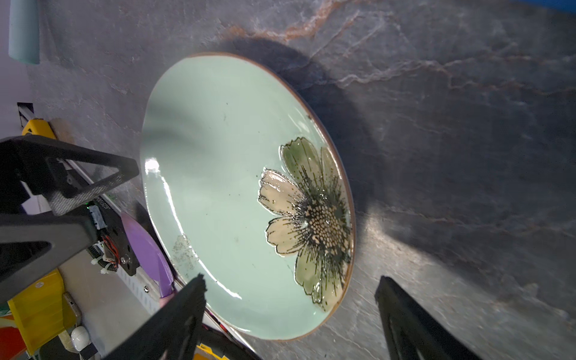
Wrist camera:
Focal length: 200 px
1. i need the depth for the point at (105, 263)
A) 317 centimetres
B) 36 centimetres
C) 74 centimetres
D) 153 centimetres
B
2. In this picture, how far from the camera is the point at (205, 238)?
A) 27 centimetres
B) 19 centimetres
B
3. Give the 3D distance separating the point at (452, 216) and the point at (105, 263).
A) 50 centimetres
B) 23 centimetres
A
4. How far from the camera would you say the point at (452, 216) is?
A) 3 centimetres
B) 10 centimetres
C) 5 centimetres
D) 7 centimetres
B
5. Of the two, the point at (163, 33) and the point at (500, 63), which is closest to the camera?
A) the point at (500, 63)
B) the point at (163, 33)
A
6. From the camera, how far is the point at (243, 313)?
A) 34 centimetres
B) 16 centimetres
B
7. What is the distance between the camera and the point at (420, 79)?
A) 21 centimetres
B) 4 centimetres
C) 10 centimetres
C
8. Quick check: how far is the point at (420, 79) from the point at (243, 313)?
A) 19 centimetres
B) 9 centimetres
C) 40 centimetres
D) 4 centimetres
A
